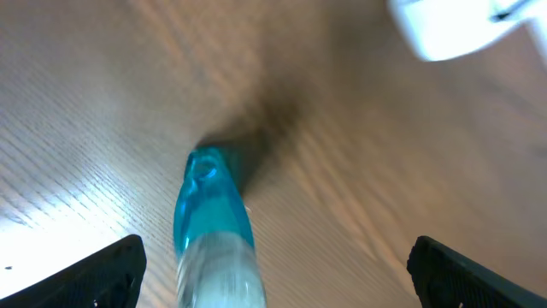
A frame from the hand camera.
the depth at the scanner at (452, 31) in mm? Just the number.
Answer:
251
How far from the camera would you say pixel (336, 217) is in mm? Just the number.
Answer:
297
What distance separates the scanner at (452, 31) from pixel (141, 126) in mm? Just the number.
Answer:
291
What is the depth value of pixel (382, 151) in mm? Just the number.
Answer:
300
